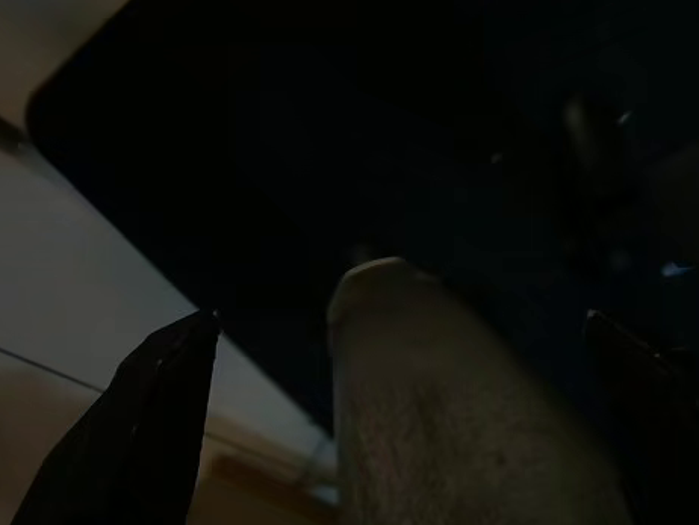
1. For this image, determine the depth of the spot at <74, 477>.
Options: 49 mm | 70 mm | 99 mm
70 mm
2. Estimate depth: the spot at <291, 430>.
Options: 686 mm | 2646 mm | 1347 mm
686 mm
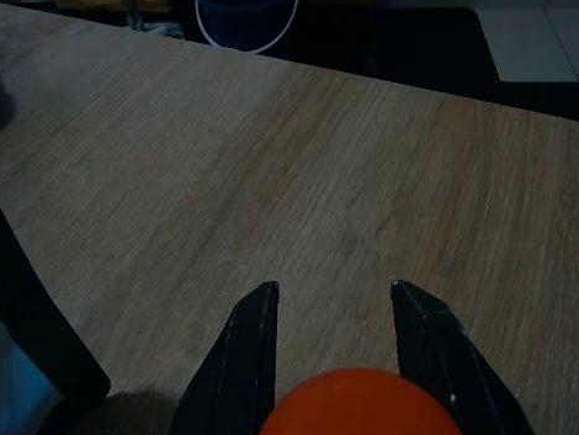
3. For this image, determine the depth of the spot at <213, 349>.
Options: 180 mm | 87 mm | 373 mm
87 mm
4. Estimate depth: the spot at <499, 304>.
Options: 386 mm | 189 mm | 92 mm
189 mm
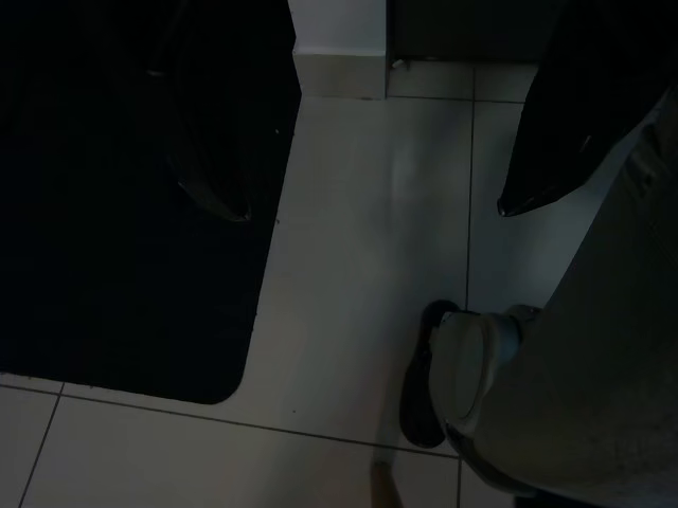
5. For this image, determine the depth of the spot at <345, 420>.
Options: 556 mm | 1007 mm | 1826 mm
556 mm
6. Estimate depth: the spot at <283, 252>.
Options: 641 mm | 179 mm | 339 mm | 1214 mm
641 mm
